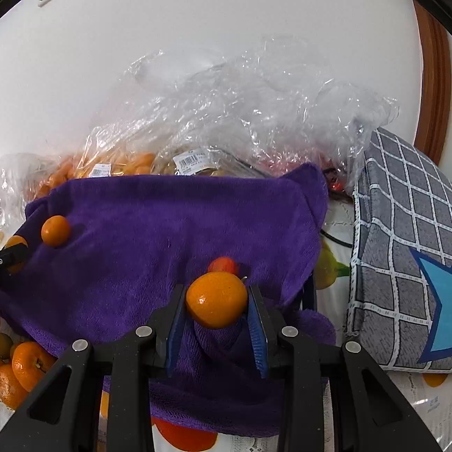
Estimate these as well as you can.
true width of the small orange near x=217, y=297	0.031 metres.
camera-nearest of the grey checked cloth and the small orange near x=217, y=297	The small orange.
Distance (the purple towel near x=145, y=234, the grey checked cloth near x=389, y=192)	0.264 metres.
